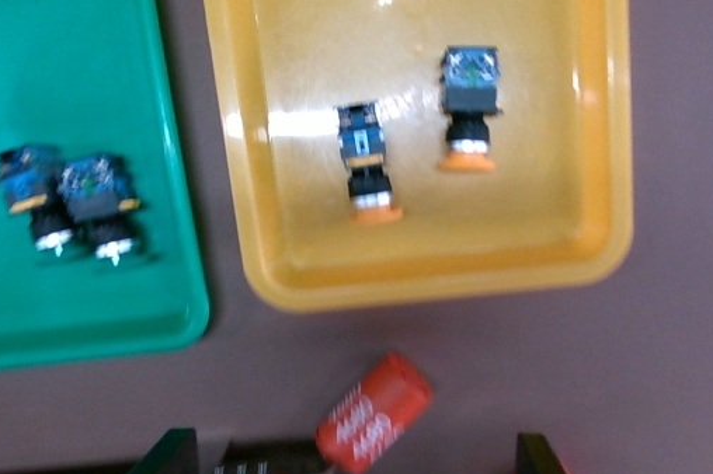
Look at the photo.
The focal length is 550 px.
(1) Hey, is the yellow tray located at [340, 7] within 9 inches of your fingertips right now?
A) No
B) Yes
Solution: A) No
(2) In the wrist view, how should the gripper be shifted to sit in line with the green tray located at [55, 53]?
A) right by 8.7 inches, up by 6.6 inches
B) left by 8.7 inches, up by 6.6 inches
C) left by 8.7 inches, down by 6.6 inches
D) right by 8.7 inches, down by 6.6 inches
Solution: B) left by 8.7 inches, up by 6.6 inches
